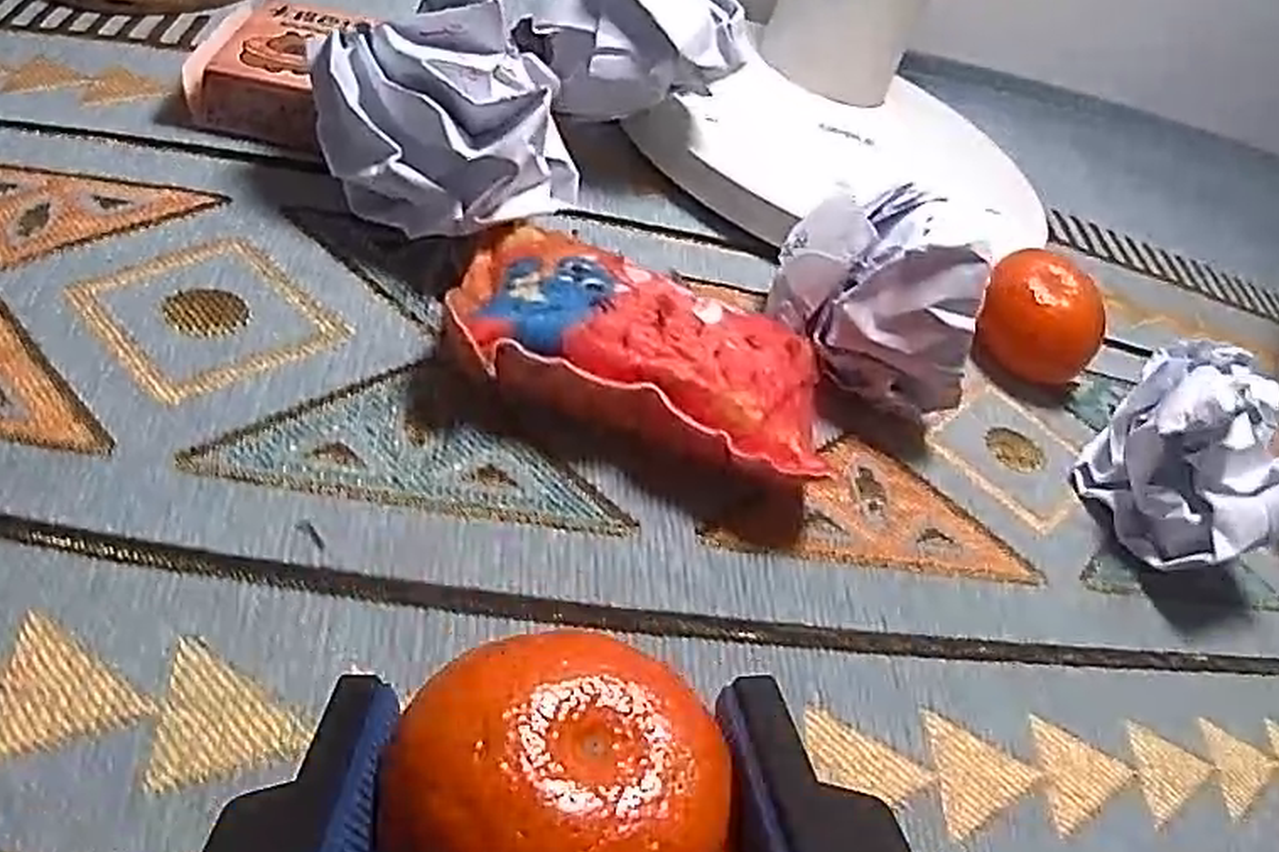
Q: Suppose a laser rangefinder on the camera measures both. Which reflection returns later, the white desk lamp or the red packet at pixel (574, 328)?
A: The white desk lamp
Q: Viewing this photo on a small screen that starts at the top and scrolls down, which of the red packet at pixel (574, 328) or the white desk lamp comes into view last?
A: The red packet
Q: Imagine showing someone this image flipped left-to-right; which object would they see farther right, the white desk lamp or the red packet at pixel (574, 328)?
A: The red packet
Q: Looking from the camera, where would a wedge on the white desk lamp stop it from drifting sideways into the red packet at pixel (574, 328), right or left?
A: Left
Q: Which of the red packet at pixel (574, 328) or the white desk lamp would a ball rolled straight from the camera at constant speed take longer to hit, if aimed at each in turn?
A: The white desk lamp
